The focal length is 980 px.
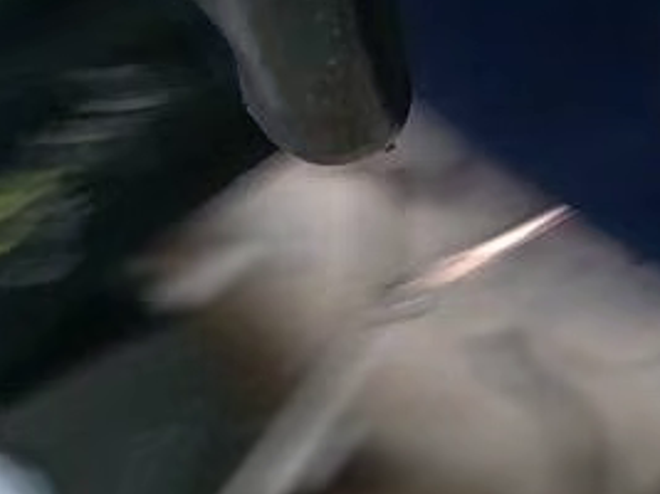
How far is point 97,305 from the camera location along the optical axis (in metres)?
0.95

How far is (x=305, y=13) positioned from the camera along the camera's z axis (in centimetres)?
7.1

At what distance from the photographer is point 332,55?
3.03 inches

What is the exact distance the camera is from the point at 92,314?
95.3 centimetres
